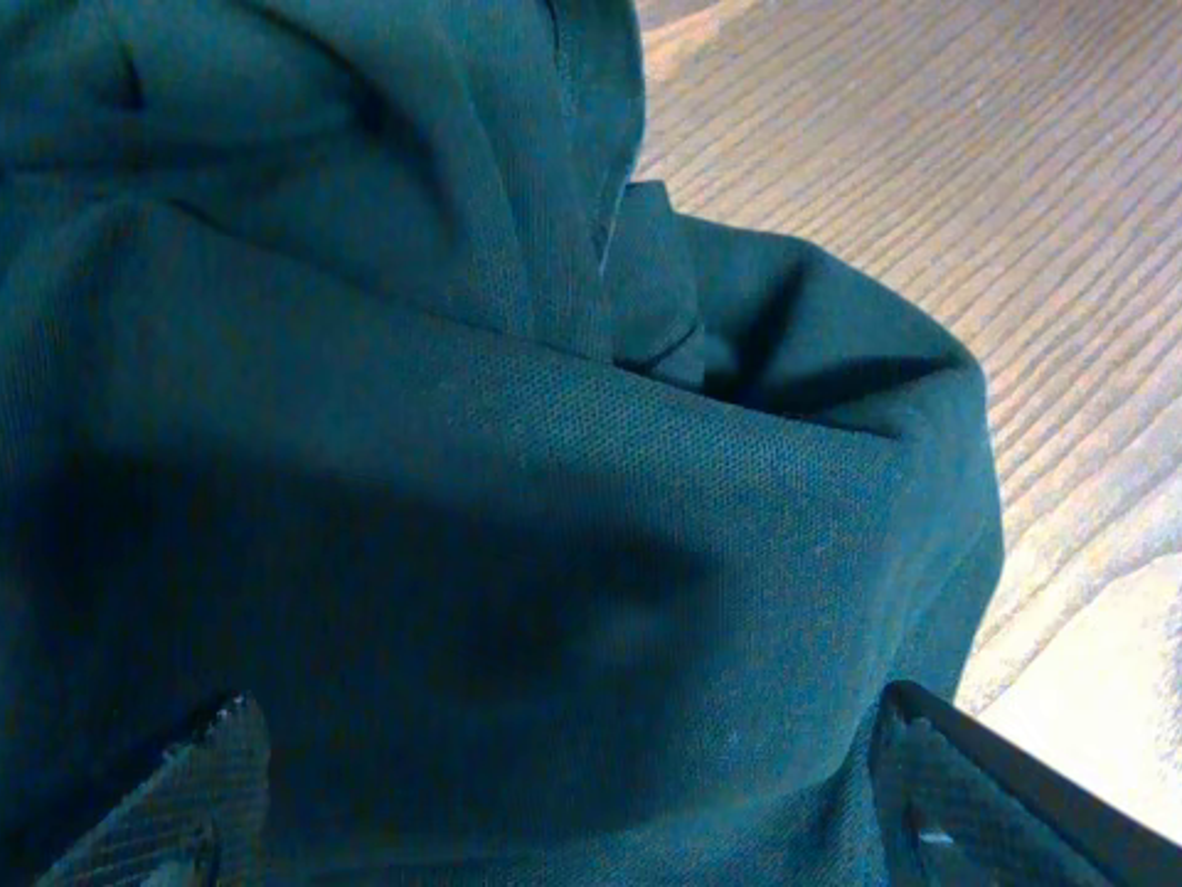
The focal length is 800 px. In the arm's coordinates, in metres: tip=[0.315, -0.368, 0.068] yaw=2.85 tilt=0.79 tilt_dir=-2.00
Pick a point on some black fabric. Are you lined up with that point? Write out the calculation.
Black fabric: at (286, 397)
Spot straight below the gripper: (520, 723)
Gap right in the picture ≈ -0.039 m
Gap up in the picture ≈ 0.048 m
Picture right, in the arm's axes = (cos(yaw), sin(yaw)) = (cos(2.85), sin(2.85)) = (-0.958, 0.287)
Picture up, in the arm's axes = (-sin(yaw), cos(yaw)) = (-0.287, -0.958)
Move = gap right × picture right + gap up × picture up = -0.039 × (-0.958, 0.287) + 0.048 × (-0.287, -0.958) = (0.024, -0.057) m
Target = tip + move = (0.315, -0.368) + (0.024, -0.057) = (0.339, -0.425) m
Distance to move = √(0.024² + (-0.057)²) = 0.062 m
Lined up (within 0.02 m)? 0.062 ≥ 0.02, so no
